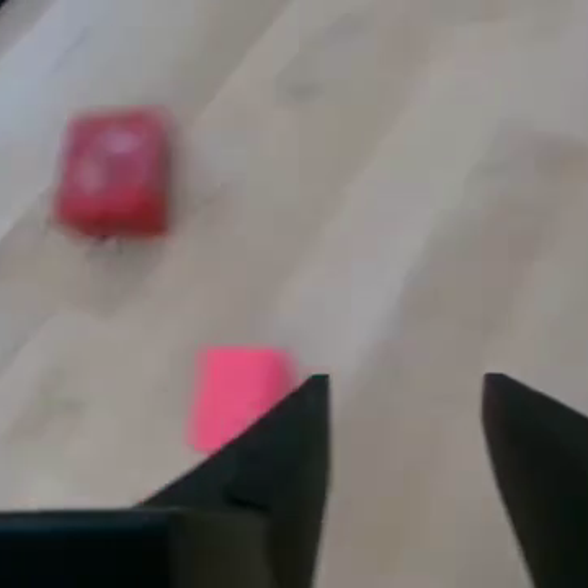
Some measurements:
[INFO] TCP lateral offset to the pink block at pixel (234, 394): Left by 5.7 cm.
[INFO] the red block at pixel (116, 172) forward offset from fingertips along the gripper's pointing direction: 15.0 cm.
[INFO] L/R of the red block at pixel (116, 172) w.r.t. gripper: Left.
